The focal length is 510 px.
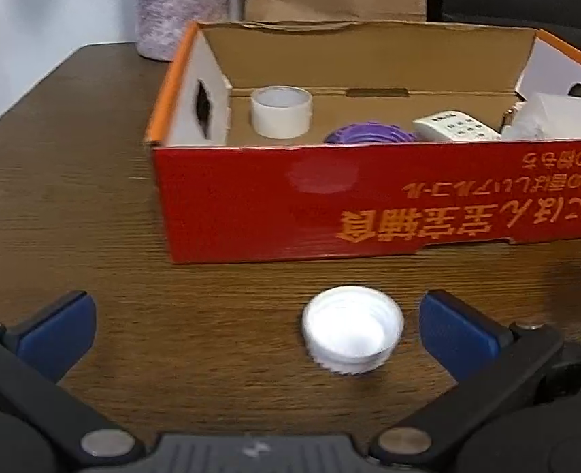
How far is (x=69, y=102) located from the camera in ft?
1.397

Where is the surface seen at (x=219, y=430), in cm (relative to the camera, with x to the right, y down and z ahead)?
(-2.6, 7.5, 18.5)

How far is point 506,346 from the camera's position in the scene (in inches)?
3.62

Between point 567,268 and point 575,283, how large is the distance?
13 mm

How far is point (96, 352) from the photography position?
0.211 m

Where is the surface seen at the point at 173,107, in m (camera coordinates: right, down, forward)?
(-0.062, -0.067, 0.257)

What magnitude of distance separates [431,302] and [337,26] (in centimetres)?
32.6

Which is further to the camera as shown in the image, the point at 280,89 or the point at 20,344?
the point at 280,89

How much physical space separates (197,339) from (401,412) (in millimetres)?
93

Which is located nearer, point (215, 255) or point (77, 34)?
point (215, 255)

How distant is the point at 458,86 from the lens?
43.9cm

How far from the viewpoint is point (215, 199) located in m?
0.231

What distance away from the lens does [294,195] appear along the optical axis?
233mm

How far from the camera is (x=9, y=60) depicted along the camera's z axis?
618 mm

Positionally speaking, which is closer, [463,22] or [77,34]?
[463,22]

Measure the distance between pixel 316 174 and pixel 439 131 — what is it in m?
0.140

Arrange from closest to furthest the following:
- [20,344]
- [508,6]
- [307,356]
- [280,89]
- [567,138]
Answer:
[20,344], [307,356], [567,138], [280,89], [508,6]

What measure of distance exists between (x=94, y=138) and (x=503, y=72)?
0.370m

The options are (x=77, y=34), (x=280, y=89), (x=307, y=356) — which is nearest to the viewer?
(x=307, y=356)

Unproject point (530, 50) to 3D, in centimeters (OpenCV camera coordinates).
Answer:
(23.2, -16.8, 42.1)

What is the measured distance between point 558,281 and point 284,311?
0.485ft

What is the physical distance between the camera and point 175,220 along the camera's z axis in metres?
0.238

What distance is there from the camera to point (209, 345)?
218 millimetres
